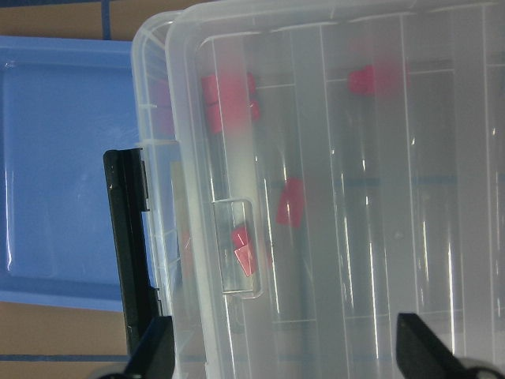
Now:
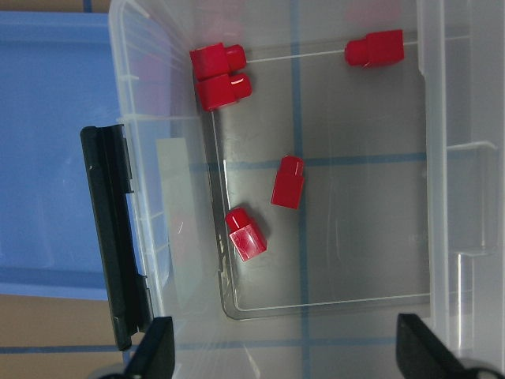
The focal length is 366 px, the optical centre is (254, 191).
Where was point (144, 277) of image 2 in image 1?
[156, 289]
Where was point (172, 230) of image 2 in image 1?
[182, 246]
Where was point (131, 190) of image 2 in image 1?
[147, 209]
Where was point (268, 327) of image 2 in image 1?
[270, 341]
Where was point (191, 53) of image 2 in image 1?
[202, 80]
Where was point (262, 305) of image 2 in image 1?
[264, 320]
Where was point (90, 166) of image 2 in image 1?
[110, 186]
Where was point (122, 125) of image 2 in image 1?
[141, 149]
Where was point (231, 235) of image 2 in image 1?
[236, 252]
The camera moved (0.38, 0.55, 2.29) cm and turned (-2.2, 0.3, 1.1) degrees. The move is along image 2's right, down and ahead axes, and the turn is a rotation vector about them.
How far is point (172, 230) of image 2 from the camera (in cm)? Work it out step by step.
Same point in image 1: (182, 246)
Lens distortion: small
Corrected for the turn = (182, 246) rotated by (2.2, -0.3, -1.1) degrees = (181, 233)
Disparity in x = 181 - 172 = 9 px, too small to triangulate
Estimated depth ≈ 32.0 cm
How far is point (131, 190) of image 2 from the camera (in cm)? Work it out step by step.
Same point in image 1: (147, 209)
Lens distortion: small
Corrected for the turn = (147, 209) rotated by (2.2, -0.3, -1.1) degrees = (145, 197)
Disparity in x = 145 - 131 = 14 px
Pixels from centre = 145 - 254 = -109 px
Depth = (focal length × move right - pixels from centre × move ahead) / disparity = (366 × 0.38 - (-109) × 2.29) / 14 = (139.08 - (-249.61)) / 14 = 388.69 / 14 = 27.8 cm
